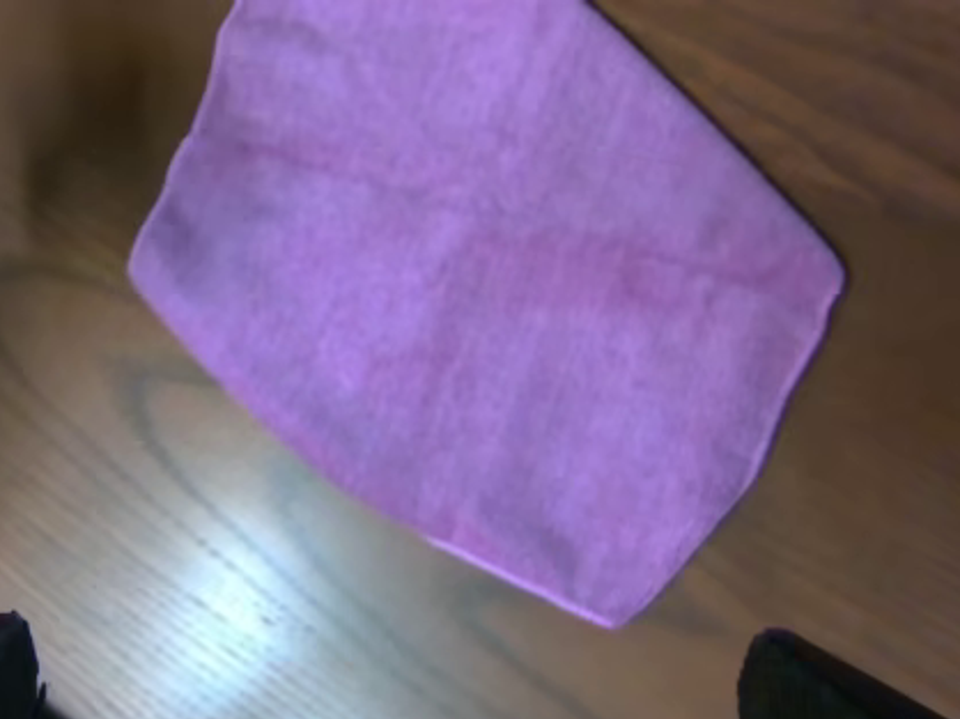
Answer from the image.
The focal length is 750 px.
the purple cloth at (x=474, y=263) left-right relation to gripper	Right.
the purple cloth at (x=474, y=263) forward offset from fingertips along the gripper's axis	10.1 inches.
